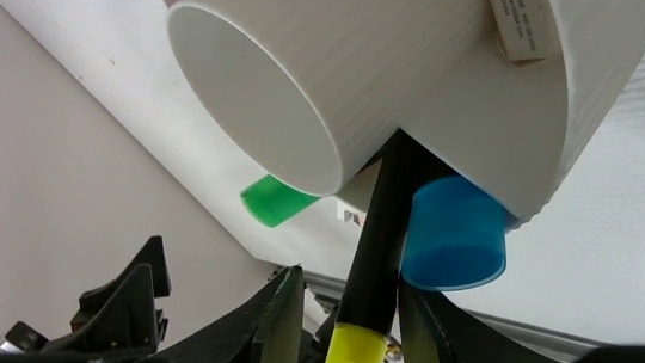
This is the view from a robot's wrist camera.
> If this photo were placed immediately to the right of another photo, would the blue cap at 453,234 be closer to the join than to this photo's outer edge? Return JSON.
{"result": "no"}
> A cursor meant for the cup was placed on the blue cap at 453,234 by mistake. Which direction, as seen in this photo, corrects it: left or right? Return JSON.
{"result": "left"}
